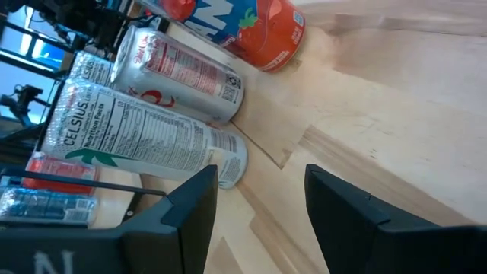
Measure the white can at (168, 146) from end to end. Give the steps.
Real size ≈ 15.3 cm
Endpoints: (51, 114), (245, 168)
Size in the image = √((245 − 51)² + (168 − 114)²) = 201 px
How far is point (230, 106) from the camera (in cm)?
26.3
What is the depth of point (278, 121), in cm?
22.6
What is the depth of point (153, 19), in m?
0.644
